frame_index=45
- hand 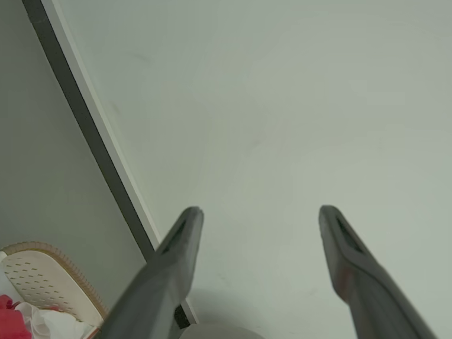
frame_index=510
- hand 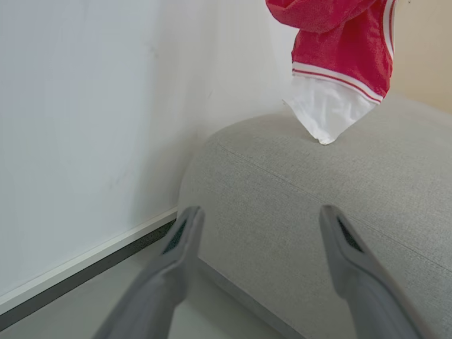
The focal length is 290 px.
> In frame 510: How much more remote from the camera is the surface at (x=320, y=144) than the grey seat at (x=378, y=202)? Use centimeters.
12.0cm
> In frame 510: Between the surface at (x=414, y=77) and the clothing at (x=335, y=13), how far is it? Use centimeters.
140.8cm
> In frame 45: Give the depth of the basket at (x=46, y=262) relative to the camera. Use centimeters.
40.5cm
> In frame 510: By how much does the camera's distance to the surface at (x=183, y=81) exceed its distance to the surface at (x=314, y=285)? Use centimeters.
19.4cm
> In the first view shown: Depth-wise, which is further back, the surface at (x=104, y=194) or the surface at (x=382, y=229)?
the surface at (x=104, y=194)
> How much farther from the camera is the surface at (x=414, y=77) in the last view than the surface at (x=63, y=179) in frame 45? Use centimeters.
87.1cm
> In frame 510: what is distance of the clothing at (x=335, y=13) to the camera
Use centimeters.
41.3cm
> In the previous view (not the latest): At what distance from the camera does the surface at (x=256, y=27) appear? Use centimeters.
51.8cm
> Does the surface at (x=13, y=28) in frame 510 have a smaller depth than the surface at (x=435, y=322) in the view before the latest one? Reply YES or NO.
YES
